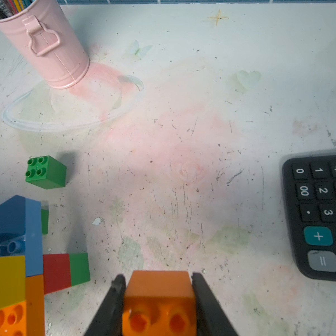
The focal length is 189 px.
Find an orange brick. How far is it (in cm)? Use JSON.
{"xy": [159, 302], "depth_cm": 7.3}
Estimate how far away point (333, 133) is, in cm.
23.8
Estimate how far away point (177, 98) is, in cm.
30.2
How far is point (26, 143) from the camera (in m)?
0.333
